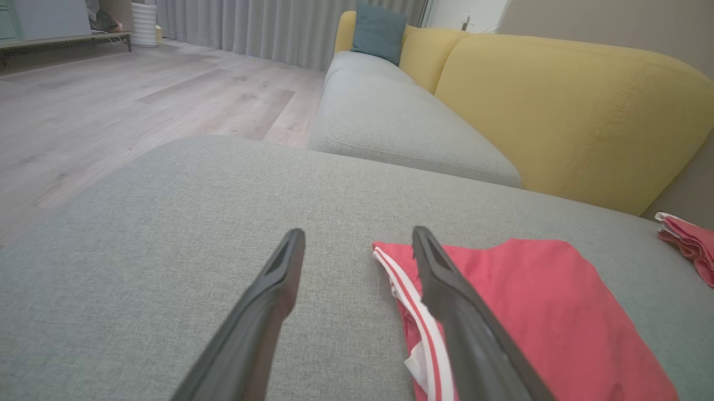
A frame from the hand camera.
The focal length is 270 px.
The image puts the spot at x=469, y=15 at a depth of 1.97 metres.
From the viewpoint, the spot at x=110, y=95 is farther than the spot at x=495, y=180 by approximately 0.73 metres.
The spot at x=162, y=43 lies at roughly 2.85 metres from the camera.
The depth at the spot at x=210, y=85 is 1.92 metres.
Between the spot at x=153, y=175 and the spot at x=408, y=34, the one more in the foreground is the spot at x=153, y=175.
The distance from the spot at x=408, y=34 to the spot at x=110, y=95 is 2.30 metres.
